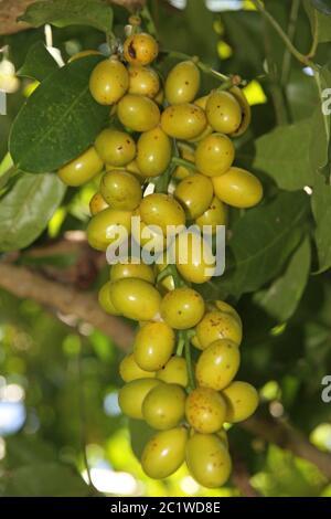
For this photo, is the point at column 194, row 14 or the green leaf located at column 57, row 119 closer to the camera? The green leaf located at column 57, row 119.
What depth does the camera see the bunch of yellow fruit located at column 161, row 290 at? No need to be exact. 74cm.
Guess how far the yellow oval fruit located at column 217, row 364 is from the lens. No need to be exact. 69cm.
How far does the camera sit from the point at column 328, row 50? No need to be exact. 96cm.
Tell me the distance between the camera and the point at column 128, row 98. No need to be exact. 74cm.
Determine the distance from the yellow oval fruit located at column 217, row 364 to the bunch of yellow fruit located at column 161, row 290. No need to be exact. 6cm.
